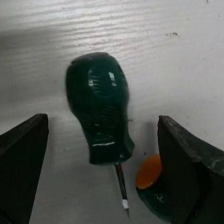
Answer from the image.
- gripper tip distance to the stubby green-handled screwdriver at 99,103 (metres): 0.015
